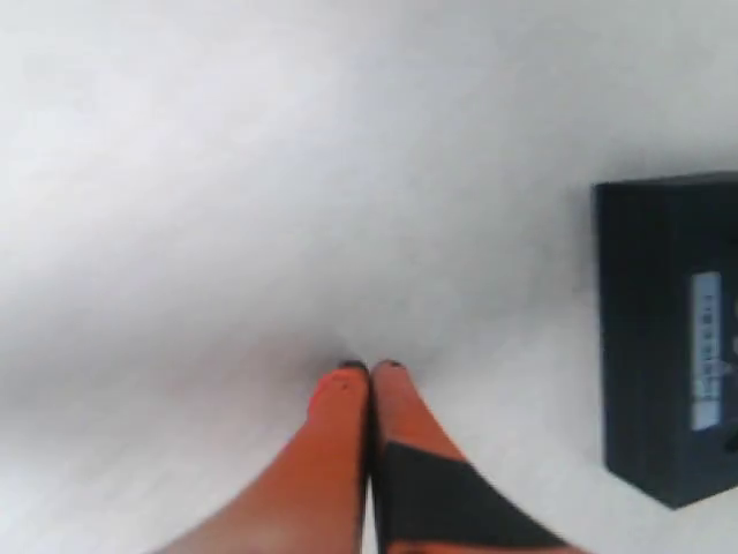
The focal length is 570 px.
camera to the spot at <50, 357> distance pls
Tell me briefly.
4.3 in, roughly.
what is distance between the spot at <370, 253> and the black network box at <675, 335>
Tell me briefly.
About 3.0 in.
what is distance between the spot at <301, 174> and the spot at <163, 503>
Tell me briefly.
About 3.0 in, straight-line.
I want the one farther from the camera, the spot at <72, 481> or the spot at <715, 212>. Tell me briefly.
The spot at <715, 212> is deeper.
Is the black network box at <675, 335> nearer than 10 in to the camera or not?
Yes
Could you tell me how far apart the spot at <586, 112> and the spot at <715, 212> really are? Tell me briefly.
approx 1.6 in
